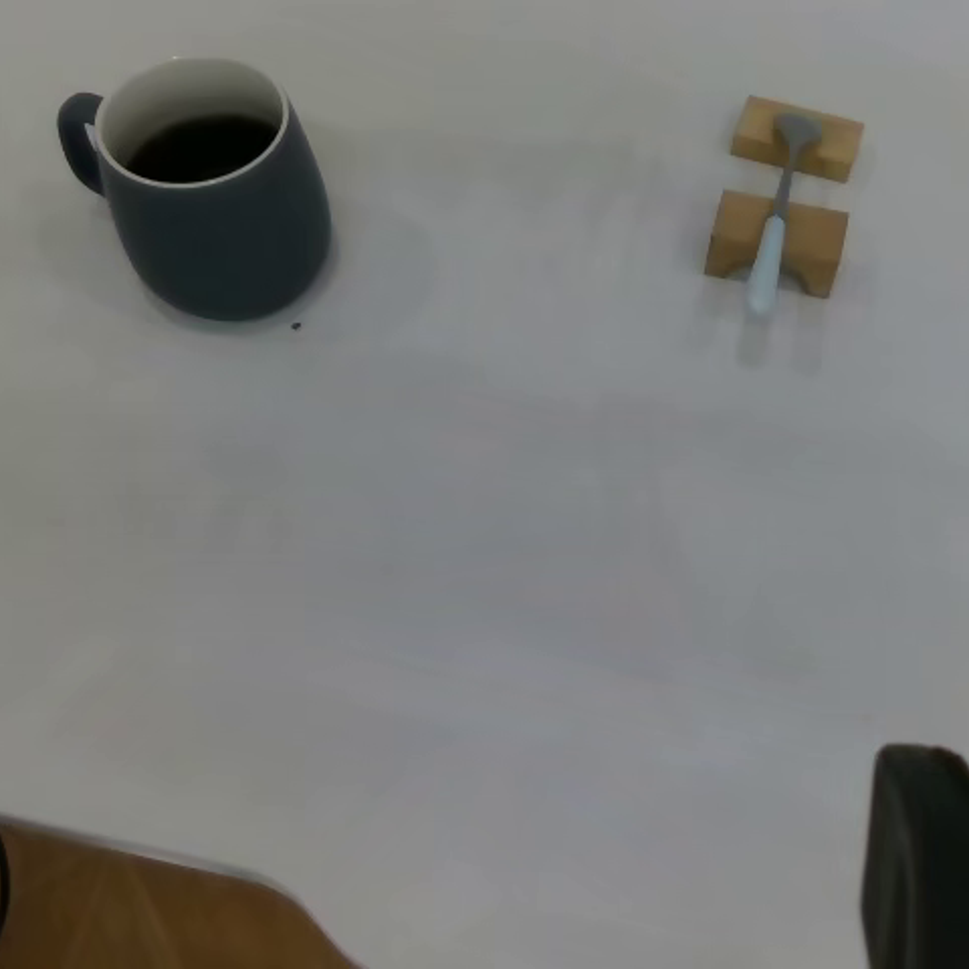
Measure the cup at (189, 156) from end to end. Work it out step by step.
True size ≈ 11.1 cm
Edge pixels: (157, 67), (248, 317)
Size in pixels = √((248 − 157)² + (317 − 67)²) = 266 px
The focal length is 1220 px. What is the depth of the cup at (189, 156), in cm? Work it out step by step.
Depth = focal length × true size ÷ size in pixels = 1220 × 11.1 ÷ 266 = 50.9 cm
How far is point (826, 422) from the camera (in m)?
0.545
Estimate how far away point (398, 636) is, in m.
0.492
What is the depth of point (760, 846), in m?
0.458
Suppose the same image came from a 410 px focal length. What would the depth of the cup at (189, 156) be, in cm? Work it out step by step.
Depth = focal length × true size ÷ size in pixels = 410 × 11.1 ÷ 266 = 17.1 cm
